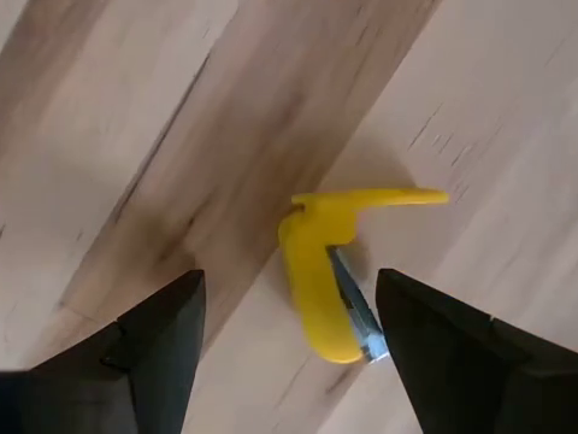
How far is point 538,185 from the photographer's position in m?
0.121

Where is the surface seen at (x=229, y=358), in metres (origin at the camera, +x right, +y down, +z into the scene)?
(-0.018, 0.042, 0.115)

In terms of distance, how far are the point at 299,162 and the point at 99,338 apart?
2.62 inches

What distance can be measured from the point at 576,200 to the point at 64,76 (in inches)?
5.90

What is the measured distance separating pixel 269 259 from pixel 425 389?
5.0 centimetres

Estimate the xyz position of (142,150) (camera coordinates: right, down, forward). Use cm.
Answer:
(-3.9, -1.8, 10.1)

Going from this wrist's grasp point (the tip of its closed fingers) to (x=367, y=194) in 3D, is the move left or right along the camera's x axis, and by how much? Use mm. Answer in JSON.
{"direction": "right", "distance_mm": 18}

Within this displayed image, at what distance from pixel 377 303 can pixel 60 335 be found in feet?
0.293

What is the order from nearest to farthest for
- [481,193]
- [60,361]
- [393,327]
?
1. [60,361]
2. [393,327]
3. [481,193]

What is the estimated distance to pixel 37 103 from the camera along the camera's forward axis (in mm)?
95

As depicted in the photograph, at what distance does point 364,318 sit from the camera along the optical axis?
0.104 metres

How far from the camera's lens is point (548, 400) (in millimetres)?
54

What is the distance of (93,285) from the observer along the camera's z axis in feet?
0.345

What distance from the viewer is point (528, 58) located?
0.374ft

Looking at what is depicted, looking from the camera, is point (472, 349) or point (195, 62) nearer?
point (472, 349)

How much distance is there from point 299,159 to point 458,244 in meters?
0.054

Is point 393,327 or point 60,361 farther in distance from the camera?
point 393,327

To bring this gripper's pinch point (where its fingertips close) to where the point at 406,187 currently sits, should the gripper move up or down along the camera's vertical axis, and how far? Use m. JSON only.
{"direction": "up", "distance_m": 0.027}

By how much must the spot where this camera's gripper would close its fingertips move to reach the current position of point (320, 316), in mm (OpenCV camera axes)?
(6, 7, -8)

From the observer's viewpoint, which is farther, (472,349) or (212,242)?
(212,242)

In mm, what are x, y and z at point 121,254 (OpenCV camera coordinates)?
(-47, 11, 105)

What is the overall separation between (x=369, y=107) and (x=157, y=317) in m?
0.077

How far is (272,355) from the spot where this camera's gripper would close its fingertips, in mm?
25

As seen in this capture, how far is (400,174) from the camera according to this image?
114 mm

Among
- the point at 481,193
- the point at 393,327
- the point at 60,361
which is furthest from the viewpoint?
the point at 481,193

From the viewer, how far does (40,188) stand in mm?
99

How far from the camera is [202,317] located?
9.9 centimetres
